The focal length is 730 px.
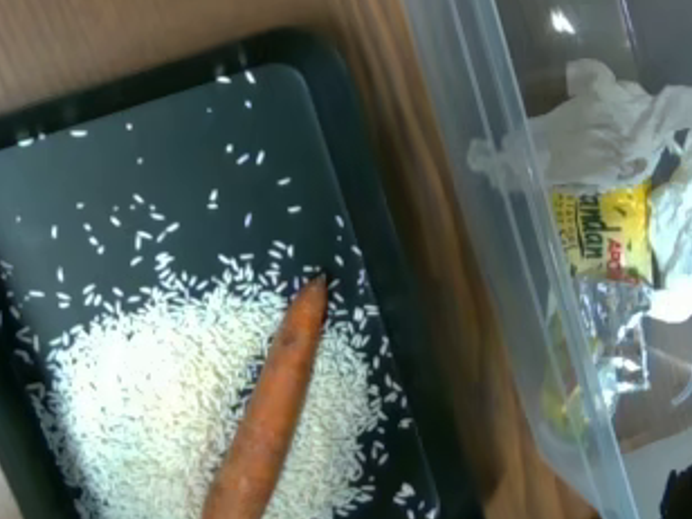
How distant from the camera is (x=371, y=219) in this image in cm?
34.7

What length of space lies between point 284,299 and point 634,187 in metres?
0.184

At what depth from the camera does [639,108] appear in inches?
13.41

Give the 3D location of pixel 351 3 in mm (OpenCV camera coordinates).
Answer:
(2, -120, 341)

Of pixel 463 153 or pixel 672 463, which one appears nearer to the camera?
pixel 463 153

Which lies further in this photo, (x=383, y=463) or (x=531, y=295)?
(x=383, y=463)

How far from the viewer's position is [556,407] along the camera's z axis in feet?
1.150

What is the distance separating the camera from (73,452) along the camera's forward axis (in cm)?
33.4

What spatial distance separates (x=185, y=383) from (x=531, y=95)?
8.68 inches

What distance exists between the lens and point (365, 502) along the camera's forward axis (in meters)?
0.374

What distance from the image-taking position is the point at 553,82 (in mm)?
369

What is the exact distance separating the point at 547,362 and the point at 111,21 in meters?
0.248

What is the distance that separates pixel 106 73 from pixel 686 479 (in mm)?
290

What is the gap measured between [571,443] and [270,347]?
0.485ft

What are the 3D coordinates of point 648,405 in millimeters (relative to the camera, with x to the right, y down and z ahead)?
(166, 80, 410)

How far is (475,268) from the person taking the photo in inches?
14.74

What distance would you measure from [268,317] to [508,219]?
12.0cm

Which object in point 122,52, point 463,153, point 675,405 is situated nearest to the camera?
point 122,52

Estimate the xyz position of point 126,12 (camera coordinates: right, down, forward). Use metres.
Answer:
(-0.097, -0.109, 0.316)

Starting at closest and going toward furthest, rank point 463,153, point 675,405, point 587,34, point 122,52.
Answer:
point 122,52
point 463,153
point 587,34
point 675,405

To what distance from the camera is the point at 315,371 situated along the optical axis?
357 mm

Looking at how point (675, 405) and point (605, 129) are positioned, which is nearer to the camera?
point (605, 129)

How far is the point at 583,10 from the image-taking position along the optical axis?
1.211ft
